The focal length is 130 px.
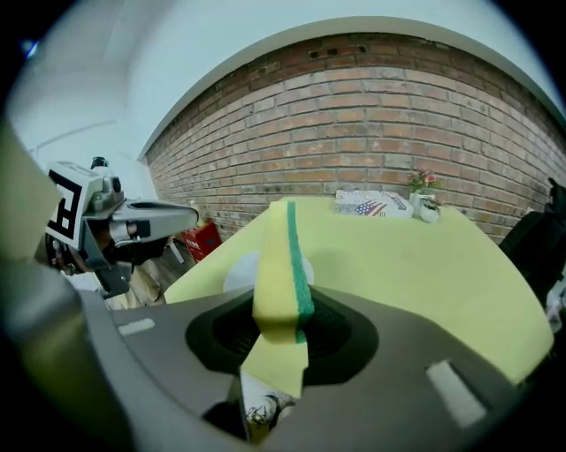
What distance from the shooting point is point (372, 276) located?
0.632ft

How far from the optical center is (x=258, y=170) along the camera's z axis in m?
0.664

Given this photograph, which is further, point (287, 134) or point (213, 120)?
point (213, 120)

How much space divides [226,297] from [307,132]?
0.602 metres

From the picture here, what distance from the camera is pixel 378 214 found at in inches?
14.17

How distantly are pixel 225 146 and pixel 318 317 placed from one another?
2.830ft

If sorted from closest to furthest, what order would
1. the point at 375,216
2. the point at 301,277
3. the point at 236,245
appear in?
the point at 301,277
the point at 236,245
the point at 375,216

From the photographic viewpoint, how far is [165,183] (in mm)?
1213

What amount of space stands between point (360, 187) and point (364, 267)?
40.0 cm

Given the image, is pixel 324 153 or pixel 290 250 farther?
pixel 324 153

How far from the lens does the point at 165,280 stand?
3.744 feet

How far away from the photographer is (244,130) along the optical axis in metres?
0.589

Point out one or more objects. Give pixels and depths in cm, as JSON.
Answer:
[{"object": "sponge", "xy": [281, 264], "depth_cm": 9.4}, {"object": "plate", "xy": [236, 273], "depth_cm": 22.6}]

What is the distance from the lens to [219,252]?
303 mm

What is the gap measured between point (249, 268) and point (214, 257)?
10.9cm

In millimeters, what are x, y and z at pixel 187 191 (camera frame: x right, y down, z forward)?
(-866, -275, 1048)

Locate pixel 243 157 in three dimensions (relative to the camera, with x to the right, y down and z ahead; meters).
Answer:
(-0.214, -0.345, 0.665)

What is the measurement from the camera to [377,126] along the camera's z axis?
368mm
